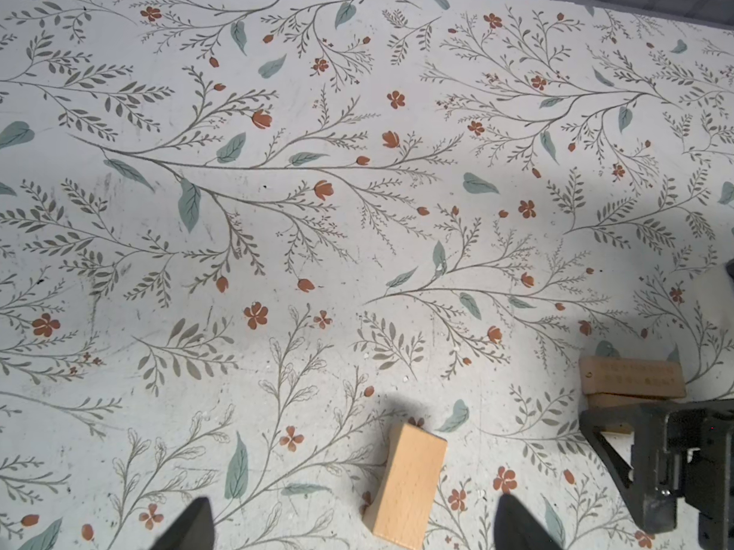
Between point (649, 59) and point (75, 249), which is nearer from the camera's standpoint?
point (75, 249)

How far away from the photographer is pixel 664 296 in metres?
0.346

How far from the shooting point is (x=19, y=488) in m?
0.216

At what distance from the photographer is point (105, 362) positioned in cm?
24.4

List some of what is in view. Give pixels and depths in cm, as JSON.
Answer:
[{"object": "lone tan bar", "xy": [404, 487], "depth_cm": 23.0}]

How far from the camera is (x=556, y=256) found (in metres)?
0.337

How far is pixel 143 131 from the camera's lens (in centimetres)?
30.0

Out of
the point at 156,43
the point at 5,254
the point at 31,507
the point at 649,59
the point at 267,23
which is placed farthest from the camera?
the point at 649,59

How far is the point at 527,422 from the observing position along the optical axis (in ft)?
0.943

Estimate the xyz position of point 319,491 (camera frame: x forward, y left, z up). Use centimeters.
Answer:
(24.6, 3.0, -12.7)

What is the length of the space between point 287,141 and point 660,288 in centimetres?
33.0

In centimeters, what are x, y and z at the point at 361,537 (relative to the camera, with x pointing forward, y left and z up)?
(24.3, 0.4, -15.1)

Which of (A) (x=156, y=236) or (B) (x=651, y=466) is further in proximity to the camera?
(A) (x=156, y=236)

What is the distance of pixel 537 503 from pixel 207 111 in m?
0.359

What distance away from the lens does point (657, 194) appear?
0.381 metres

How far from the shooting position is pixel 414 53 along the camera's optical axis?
378 millimetres

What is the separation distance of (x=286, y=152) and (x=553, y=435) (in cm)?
28.0

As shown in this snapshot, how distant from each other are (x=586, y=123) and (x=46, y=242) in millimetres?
453
